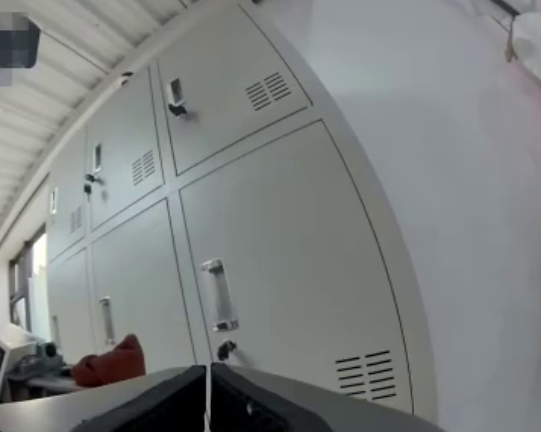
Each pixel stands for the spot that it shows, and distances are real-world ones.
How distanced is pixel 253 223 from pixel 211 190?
92 millimetres

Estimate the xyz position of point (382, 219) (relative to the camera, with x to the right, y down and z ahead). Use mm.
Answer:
(133, 1, 275)

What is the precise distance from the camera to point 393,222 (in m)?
0.271

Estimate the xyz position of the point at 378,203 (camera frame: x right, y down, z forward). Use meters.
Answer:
(0.129, -0.016, 0.281)

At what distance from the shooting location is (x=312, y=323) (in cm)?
26.2

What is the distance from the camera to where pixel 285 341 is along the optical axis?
0.864 ft

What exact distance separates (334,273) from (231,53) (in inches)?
17.69

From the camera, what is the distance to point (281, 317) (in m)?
0.273

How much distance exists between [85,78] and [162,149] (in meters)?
1.618

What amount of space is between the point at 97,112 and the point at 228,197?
59.7 centimetres

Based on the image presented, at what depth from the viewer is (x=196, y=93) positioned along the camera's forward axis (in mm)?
427

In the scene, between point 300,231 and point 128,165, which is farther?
point 128,165

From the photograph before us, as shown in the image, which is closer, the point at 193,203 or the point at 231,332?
the point at 231,332

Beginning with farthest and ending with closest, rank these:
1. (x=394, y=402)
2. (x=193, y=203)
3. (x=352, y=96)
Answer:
(x=352, y=96) → (x=193, y=203) → (x=394, y=402)

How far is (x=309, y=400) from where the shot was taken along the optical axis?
0.069 metres

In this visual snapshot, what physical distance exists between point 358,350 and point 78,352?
1.970ft

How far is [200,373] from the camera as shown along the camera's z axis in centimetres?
8.1

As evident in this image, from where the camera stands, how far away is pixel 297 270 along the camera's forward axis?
0.934 ft

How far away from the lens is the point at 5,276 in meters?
2.512

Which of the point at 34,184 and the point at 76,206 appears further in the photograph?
the point at 34,184

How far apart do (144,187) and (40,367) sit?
35.5 centimetres

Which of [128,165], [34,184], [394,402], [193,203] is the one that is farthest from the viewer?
[34,184]

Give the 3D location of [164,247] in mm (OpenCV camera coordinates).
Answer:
(-175, 51, 351)
